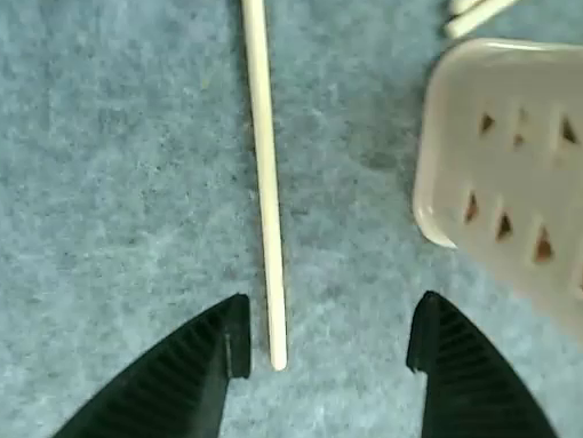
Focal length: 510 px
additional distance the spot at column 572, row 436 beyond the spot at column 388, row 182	7.3cm
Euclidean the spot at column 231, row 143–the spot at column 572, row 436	22.2cm
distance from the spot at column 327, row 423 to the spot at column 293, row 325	4.9cm
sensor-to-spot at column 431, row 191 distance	17.8cm
